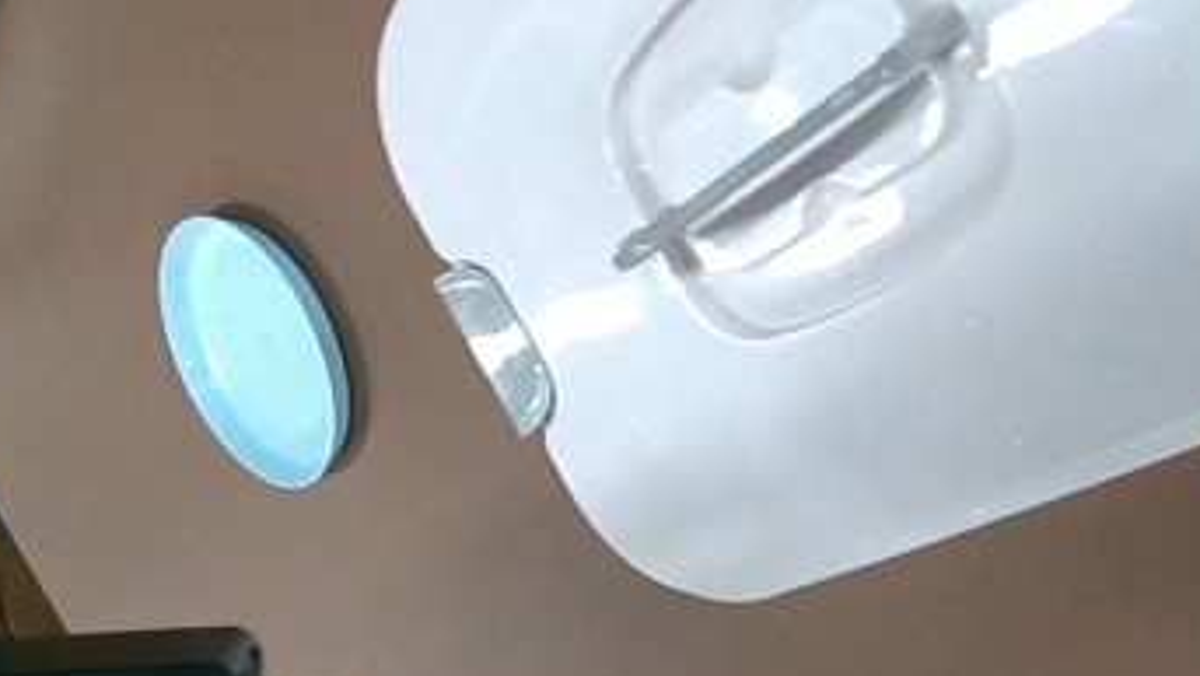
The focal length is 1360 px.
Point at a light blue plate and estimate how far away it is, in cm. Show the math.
Position in the image: (253, 341)
Opposite edges: (203, 217), (308, 480)
Apparent size = √((308 − 203)² + (480 − 217)²) = 283 px
True size ≈ 18.1 cm
Distance = focal length × true size ÷ apparent size = 1360 × 18.1 ÷ 283 = 87.0 cm
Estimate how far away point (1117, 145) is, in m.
0.31
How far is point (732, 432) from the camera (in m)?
0.43
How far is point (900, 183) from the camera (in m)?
0.36
